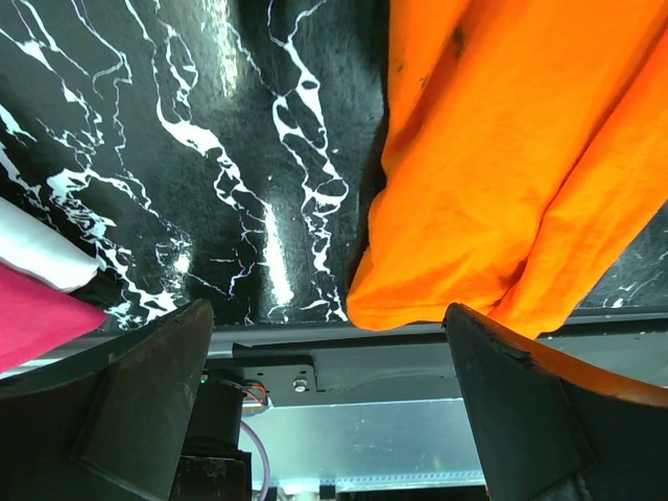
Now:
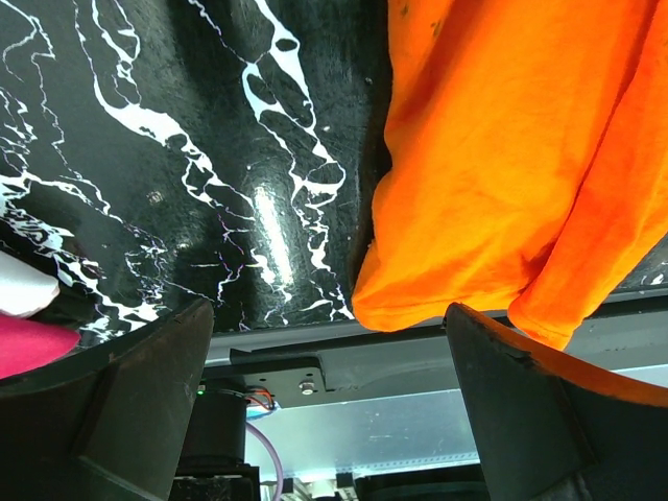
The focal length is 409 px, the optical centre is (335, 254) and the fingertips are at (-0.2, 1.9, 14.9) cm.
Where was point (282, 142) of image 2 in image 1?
[299, 159]
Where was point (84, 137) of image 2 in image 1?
[141, 144]
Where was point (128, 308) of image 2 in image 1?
[150, 295]
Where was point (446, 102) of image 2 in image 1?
[430, 137]
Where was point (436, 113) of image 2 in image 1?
[422, 145]
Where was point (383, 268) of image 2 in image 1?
[375, 271]
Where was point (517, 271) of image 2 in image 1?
[492, 284]
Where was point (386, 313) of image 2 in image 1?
[375, 313]
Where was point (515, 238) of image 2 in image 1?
[489, 254]
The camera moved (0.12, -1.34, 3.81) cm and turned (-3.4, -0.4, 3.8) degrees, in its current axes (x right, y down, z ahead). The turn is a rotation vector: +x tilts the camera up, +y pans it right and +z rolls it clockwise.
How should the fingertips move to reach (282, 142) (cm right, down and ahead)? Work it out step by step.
Same point in image 1: (299, 159)
Lens distortion: small
Without the rotation = (299, 159) rotated by (3.4, 0.4, -3.8) degrees = (294, 136)
Disparity in x = 294 - 282 = 12 px
Pixels from centre = 294 - 335 = -41 px
Depth = (focal length · move right - pixels from centre · move ahead) / disparity = (409 · 0.12 - (-41) · 3.81) / 12 = (49.08 - (-156.21)) / 12 = 205.29 / 12 = 17.1 cm
Right of the camera = (x - centre x) · depth / focal length = (282 - 335) · 17.1 / 409 = -2.2 cm
Down from the camera = (y - centre y) · depth / focal length = (142 - 254) · 17.1 / 409 = -4.7 cm
From the fingertips = (right, down, depth) - fingertips = (-2.2, -4.7, 17.1) - (-0.2, 1.9, 14.9) = (-2.0, -6.6, 2.2) cm
Is that point where the fingertips would close? no
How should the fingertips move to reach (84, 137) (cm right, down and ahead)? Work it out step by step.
Same point in image 1: (141, 144)
Lens distortion: small
Without the rotation = (141, 144) rotated by (3.4, 0.4, -3.8) degrees = (133, 131)
Disparity in x = 133 - 84 = 49 px
Pixels from centre = 133 - 335 = -202 px
Depth = (focal length · move right - pixels from centre · move ahead) / disparity = (409 · 0.12 - (-202) · 3.81) / 49 = (49.08 - (-769.62)) / 49 = 818.7 / 49 = 16.7 cm
Right of the camera ≈ -10.4 cm
Down from the camera ≈ -4.9 cm
From the fingertips = (right, down, depth) - fingertips = (-10.4, -4.9, 16.7) - (-0.2, 1.9, 14.9) = (-10.2, -6.8, 1.8) cm
Is that point where the fingertips would close? no
